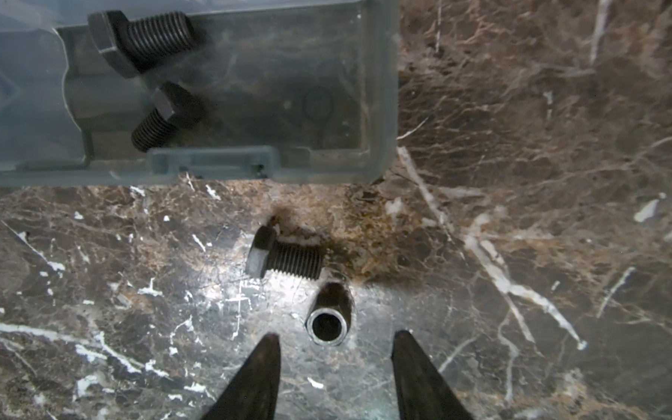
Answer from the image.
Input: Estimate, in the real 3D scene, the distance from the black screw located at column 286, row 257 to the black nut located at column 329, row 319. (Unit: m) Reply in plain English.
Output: The segment joining the black screw located at column 286, row 257 and the black nut located at column 329, row 319 has a length of 0.038 m.
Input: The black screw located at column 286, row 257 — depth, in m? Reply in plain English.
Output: Looking through the camera, the black screw located at column 286, row 257 is about 0.120 m away.
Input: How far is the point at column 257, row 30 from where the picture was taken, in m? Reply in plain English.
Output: From the lens, the point at column 257, row 30 is about 0.112 m away.
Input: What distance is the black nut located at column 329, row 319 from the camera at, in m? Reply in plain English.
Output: The estimated depth of the black nut located at column 329, row 319 from the camera is 0.131 m.
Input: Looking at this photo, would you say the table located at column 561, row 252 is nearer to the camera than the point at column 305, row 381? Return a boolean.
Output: True
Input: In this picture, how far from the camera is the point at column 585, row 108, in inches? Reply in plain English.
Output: From where the picture was taken, the point at column 585, row 108 is about 4.3 in away.
